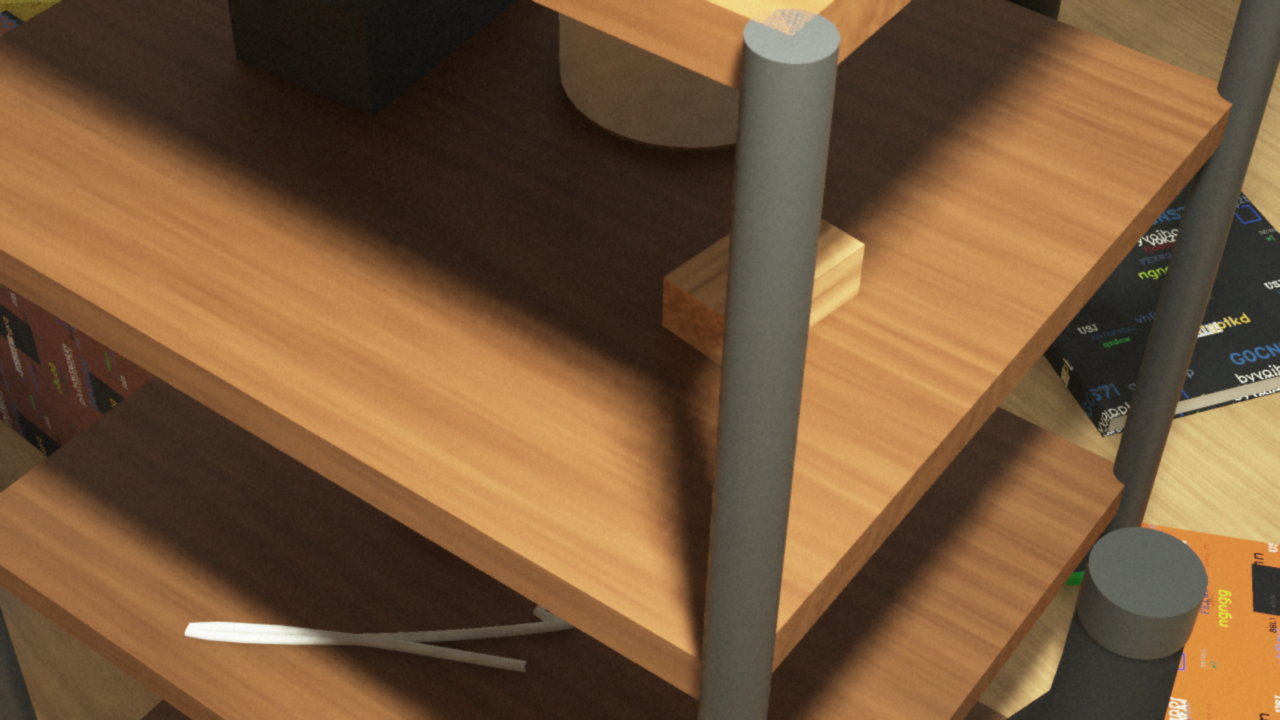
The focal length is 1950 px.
What is the Euclidean distance between the point at (224, 458) and the point at (27, 377) (mm)? Reply in plain English. The straight-line distance between the point at (224, 458) and the point at (27, 377) is 244 mm.
What's the z-distance of the point at (1206, 642) from the camera (mm)? Reply in plain English. In this image, the depth of the point at (1206, 642) is roughly 836 mm.
Camera distance of the point at (595, 503) (mm)? Reply in plain English. The distance between the lens and the point at (595, 503) is 452 mm.
Tell me the distance between the camera and the point at (224, 458). Report lengths in mm. Reply in plain English. The point at (224, 458) appears at a camera distance of 685 mm.
Can you tell how far the point at (146, 642) is from the camera (mm)? Reply in plain English. The estimated depth of the point at (146, 642) from the camera is 626 mm.
So how far away from us is the point at (1193, 491) in this picture (mm)? Reply in plain English. From the lens, the point at (1193, 491) is about 926 mm away.
Which object has the greater depth, the point at (27, 377) or the point at (320, 141)? Reply in plain English. Between the point at (27, 377) and the point at (320, 141), the more distant from the lens is the point at (27, 377).
How far is the point at (320, 141) located from the point at (146, 642) (mm)? Reply in plain English. The distance from the point at (320, 141) to the point at (146, 642) is 184 mm.
